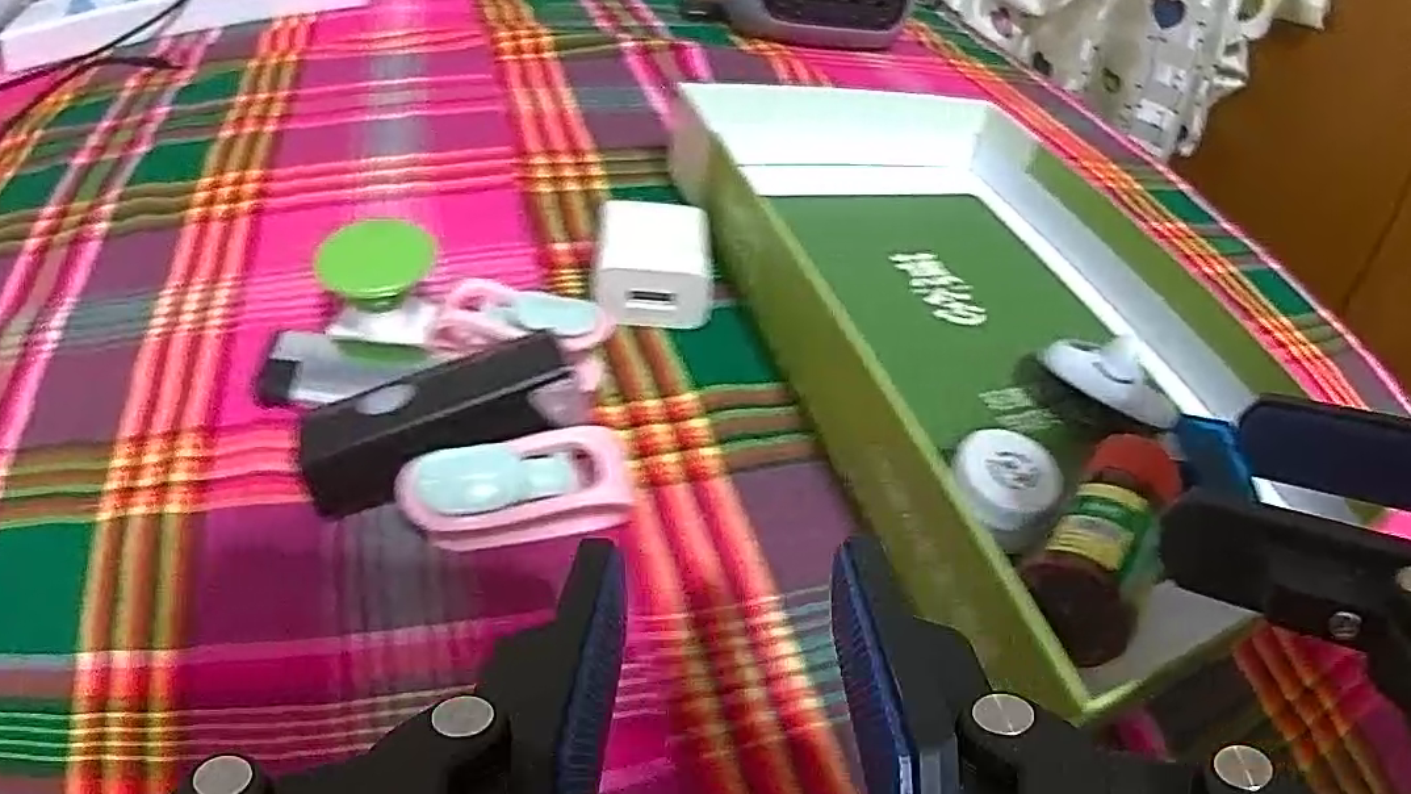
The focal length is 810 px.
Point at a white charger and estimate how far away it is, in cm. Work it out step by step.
Position in the image: (647, 250)
Edge pixels: (594, 260), (709, 268)
Size in the image = sqrt((709 - 594)**2 + (268 - 260)**2) = 115 px
Physical size ~ 3.3 cm
Depth = focal length * physical size / size in the image = 810 * 3.3 / 115 = 23.2 cm
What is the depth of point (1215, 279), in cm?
32.3
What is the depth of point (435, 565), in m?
0.165
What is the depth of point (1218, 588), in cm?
11.4
